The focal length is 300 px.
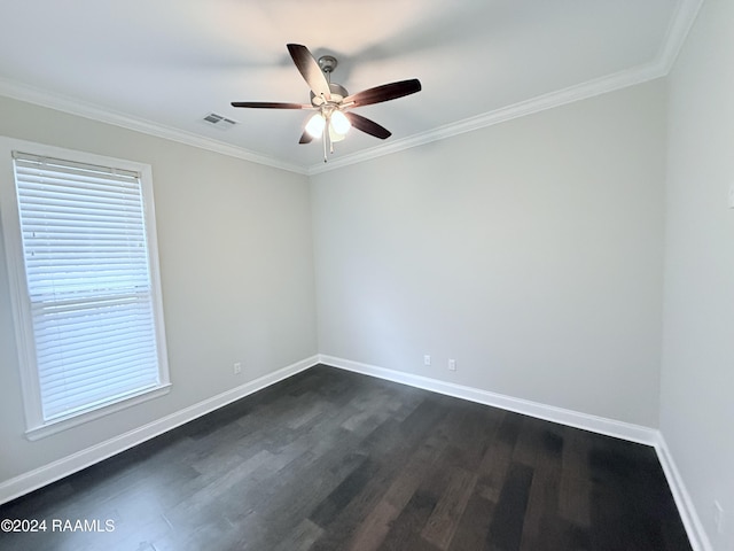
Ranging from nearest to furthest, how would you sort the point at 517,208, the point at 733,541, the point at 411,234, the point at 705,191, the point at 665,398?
the point at 733,541
the point at 705,191
the point at 665,398
the point at 517,208
the point at 411,234

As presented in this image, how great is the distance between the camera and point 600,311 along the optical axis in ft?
7.79

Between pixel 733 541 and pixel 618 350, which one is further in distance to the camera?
pixel 618 350

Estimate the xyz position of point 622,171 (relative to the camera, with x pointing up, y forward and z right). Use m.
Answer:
(0.77, 2.23, 1.89)

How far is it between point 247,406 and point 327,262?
1.94 m

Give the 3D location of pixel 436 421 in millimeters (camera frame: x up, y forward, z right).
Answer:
(-1313, 2705, 623)

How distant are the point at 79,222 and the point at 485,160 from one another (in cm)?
335

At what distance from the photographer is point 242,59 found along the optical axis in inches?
72.5

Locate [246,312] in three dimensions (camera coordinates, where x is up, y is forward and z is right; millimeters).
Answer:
(-418, 3379, -1357)

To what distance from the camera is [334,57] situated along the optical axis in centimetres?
185

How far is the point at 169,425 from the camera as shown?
2.73 meters

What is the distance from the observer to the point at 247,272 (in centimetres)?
339

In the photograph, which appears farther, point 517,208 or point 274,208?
point 274,208

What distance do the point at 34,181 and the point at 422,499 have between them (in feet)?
10.9

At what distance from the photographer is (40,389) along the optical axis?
2.08 metres

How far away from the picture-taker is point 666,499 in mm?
1766

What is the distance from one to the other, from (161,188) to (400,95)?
228cm

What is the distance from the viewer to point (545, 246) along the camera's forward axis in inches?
101

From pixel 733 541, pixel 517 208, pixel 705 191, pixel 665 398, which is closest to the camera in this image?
pixel 733 541

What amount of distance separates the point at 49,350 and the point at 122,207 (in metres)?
1.16

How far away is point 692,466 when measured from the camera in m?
1.60

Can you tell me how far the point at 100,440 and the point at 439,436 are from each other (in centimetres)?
269

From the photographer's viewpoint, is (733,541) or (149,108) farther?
(149,108)
